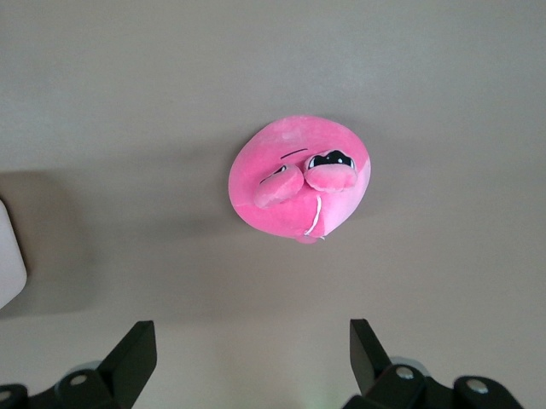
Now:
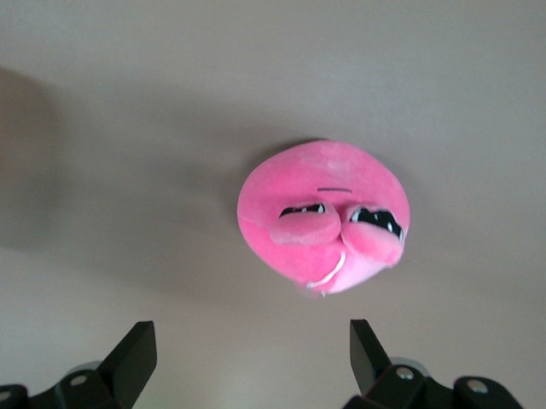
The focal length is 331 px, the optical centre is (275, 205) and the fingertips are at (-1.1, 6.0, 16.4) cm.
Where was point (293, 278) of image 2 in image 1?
[292, 235]
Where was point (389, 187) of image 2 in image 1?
[337, 134]
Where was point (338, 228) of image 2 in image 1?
[300, 177]
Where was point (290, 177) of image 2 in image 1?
[257, 158]
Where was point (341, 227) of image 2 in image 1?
[303, 175]
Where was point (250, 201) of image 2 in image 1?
[236, 190]
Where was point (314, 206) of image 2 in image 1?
[279, 169]
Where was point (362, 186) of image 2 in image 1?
[314, 141]
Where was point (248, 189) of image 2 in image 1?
[231, 182]
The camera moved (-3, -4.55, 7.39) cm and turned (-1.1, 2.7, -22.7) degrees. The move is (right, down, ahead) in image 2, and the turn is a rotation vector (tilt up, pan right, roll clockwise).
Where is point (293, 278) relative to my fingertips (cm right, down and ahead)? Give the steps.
Same point in image 1: (292, 235)
Lens distortion: small
With the camera's turn undone = (292, 235) rotated by (1.1, -2.7, 22.7) degrees = (265, 230)
Disparity in y = 230 − 278 = -48 px
Pixels from centre = 230 − 205 = 25 px
Depth = (focal length × move down − pixels from centre × move ahead) / disparity = (331 × (-4.55) − 25 × 7.39) / (-48) = (-1506.05 − 184.75) / (-48) = -1690.8 / (-48) = 35.2 cm
Right of the camera = (x − centre x) × depth / focal length = (293 − 275) × 35.2 / 331 = 1.9 cm
Down from the camera = (y − centre y) × depth / focal length = (278 − 205) × 35.2 / 331 = 7.8 cm
From the fingertips = (right, down, depth) − fingertips = (1.9, 7.8, 35.2) − (-1.1, 6.0, 16.4) = (3.0, 1.8, 18.8) cm
Between the fingers? no
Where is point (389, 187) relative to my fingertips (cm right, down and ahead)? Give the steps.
Same point in image 1: (337, 134)
Lens distortion: small
With the camera's turn undone = (337, 134) rotated by (1.1, -2.7, 22.7) degrees = (345, 154)
Disparity in x = 345 − 389 = -44 px
Pixels from centre = 345 − 275 = 70 px
Depth = (focal length × move right − pixels from centre × move ahead) / disparity = (331 × (-3) − 70 × 7.39) / (-44) = (-993 − 517.3) / (-44) = -1510.3 / (-44) = 34.3 cm
Right of the camera = (x − centre x) × depth / focal length = (389 − 275) × 34.3 / 331 = 11.8 cm
Down from the camera = (y − centre y) × depth / focal length = (187 − 205) × 34.3 / 331 = -1.9 cm
From the fingertips = (right, down, depth) − fingertips = (11.8, -1.9, 34.3) − (-1.1, 6.0, 16.4) = (12.9, -7.9, 17.9) cm
Between the fingers? no
